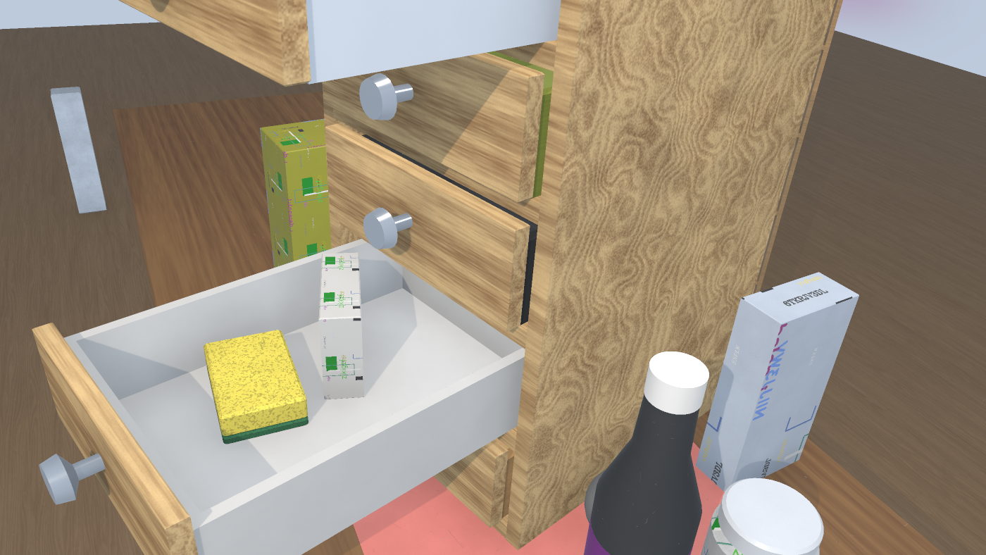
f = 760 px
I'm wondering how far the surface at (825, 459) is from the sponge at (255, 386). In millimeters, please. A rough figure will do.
Estimated: 486 mm.
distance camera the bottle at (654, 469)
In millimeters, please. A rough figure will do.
That's 400 mm.
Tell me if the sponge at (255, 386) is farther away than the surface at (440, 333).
no
